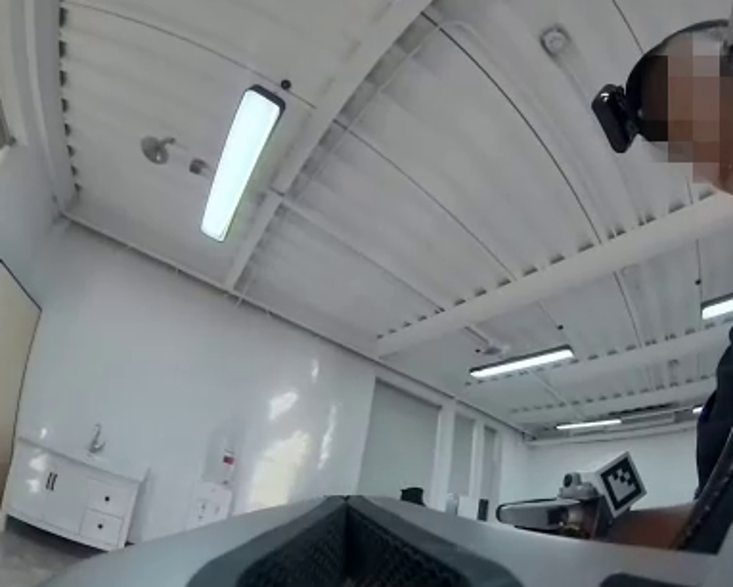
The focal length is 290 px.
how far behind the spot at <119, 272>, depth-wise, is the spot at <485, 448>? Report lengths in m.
2.43 meters
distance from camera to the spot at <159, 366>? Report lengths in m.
2.32 meters
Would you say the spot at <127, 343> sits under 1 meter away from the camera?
no
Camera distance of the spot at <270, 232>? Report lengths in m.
2.49 meters
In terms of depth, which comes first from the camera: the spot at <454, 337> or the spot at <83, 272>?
the spot at <83, 272>
